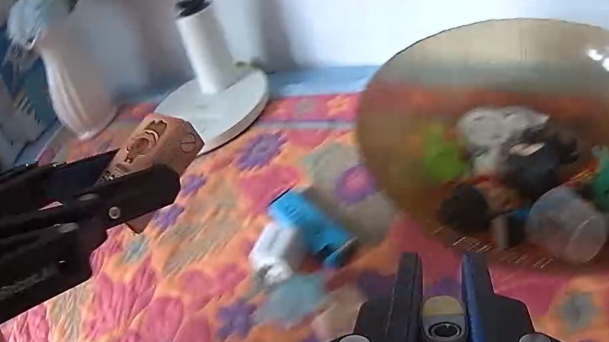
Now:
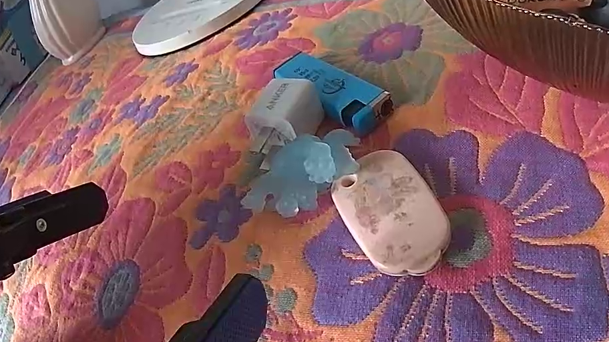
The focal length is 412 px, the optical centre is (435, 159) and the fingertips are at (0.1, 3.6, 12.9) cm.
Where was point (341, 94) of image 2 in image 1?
[320, 236]
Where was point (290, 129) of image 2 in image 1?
[284, 265]
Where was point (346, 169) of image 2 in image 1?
[322, 300]
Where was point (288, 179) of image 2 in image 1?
[283, 302]
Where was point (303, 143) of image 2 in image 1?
[294, 278]
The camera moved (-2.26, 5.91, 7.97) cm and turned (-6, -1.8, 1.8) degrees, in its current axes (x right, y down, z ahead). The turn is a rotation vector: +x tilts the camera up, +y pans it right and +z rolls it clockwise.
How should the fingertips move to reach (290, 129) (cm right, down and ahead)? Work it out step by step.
Same point in image 1: (284, 265)
Lens distortion: too large to triangulate
Estimated depth: about 17.3 cm
Right of the camera: about -6.4 cm
Down from the camera: about -1.3 cm
From the fingertips = (right, down, depth) - fingertips = (-6.4, -1.3, 17.3) - (0.1, 3.6, 12.9) = (-6.5, -4.9, 4.4) cm
Is that point where the fingertips would close? no
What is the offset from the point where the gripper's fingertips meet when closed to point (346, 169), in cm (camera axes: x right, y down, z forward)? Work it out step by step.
Same point in image 1: (322, 300)
Lens distortion: too large to triangulate
Estimated depth: about 15.6 cm
Right of the camera = (x - centre x) * depth / focal length = (346 - 435) * 15.6 / 412 = -3.4 cm
Down from the camera = (y - centre y) * depth / focal length = (169 - 159) * 15.6 / 412 = 0.4 cm
From the fingertips = (right, down, depth) - fingertips = (-3.4, 0.4, 15.6) - (0.1, 3.6, 12.9) = (-3.5, -3.2, 2.7) cm
Is that point where the fingertips would close? no
